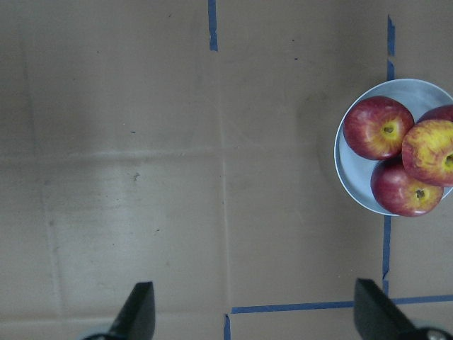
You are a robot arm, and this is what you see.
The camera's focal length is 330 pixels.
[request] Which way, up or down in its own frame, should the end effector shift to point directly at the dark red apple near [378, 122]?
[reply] up
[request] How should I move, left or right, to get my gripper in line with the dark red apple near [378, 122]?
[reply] right
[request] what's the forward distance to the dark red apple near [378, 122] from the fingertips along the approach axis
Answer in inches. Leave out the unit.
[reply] 9.1
